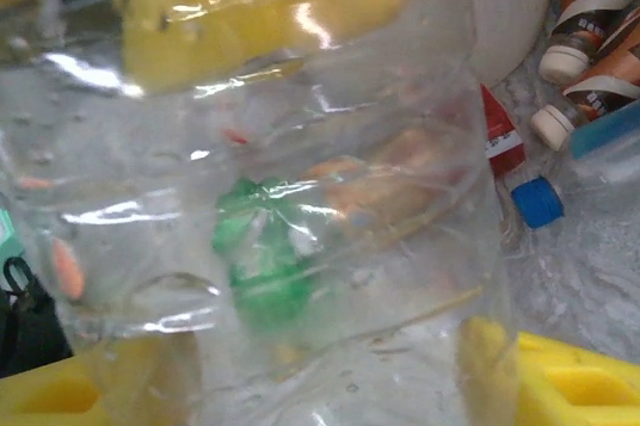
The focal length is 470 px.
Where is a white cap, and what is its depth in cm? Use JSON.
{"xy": [562, 63], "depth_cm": 34.1}
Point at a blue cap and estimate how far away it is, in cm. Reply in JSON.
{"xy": [535, 198], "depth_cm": 30.3}
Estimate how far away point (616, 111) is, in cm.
29.4
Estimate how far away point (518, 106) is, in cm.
37.4
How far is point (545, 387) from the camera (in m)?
0.065
